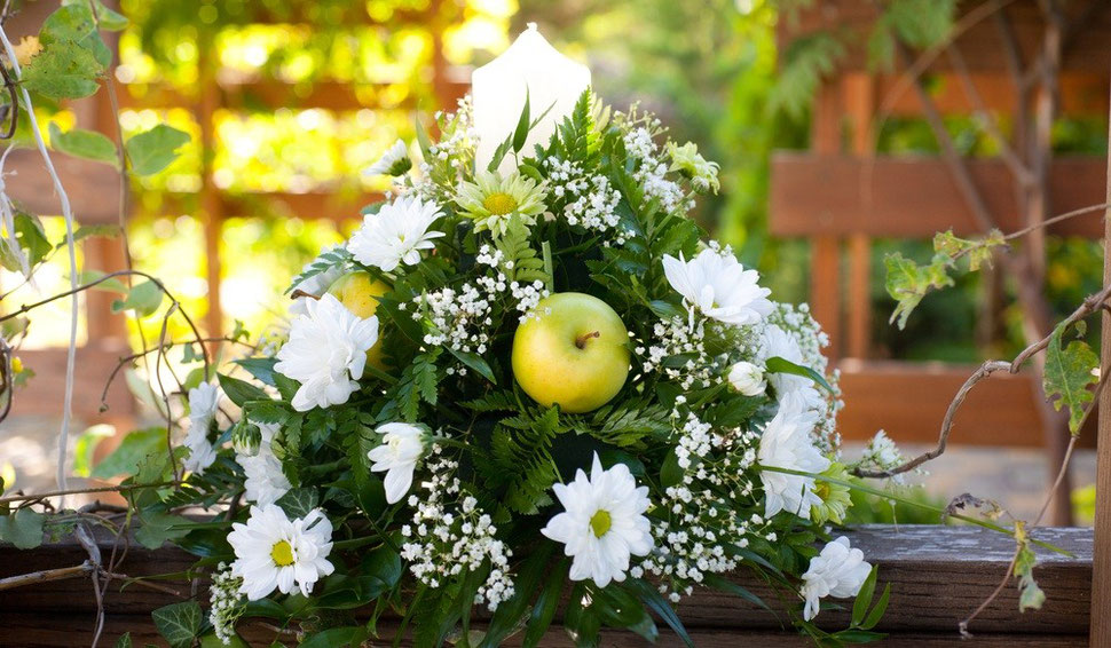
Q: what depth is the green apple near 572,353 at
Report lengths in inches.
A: 33.8 in.
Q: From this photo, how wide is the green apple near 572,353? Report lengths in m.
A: 0.075 m.
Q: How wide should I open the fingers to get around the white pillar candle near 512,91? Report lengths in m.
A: 0.064 m.
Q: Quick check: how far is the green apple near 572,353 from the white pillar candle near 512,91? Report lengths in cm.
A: 19.9 cm.
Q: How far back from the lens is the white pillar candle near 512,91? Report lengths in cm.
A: 94.1 cm.
